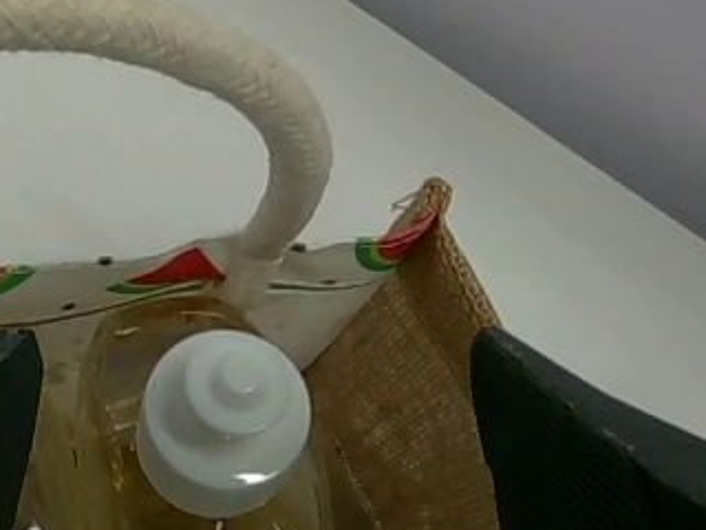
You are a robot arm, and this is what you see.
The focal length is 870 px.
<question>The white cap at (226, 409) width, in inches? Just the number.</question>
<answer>1.1</answer>
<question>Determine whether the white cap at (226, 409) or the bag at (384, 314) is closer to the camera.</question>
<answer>white cap</answer>
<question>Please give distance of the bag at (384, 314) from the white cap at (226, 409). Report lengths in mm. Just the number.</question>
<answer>111</answer>
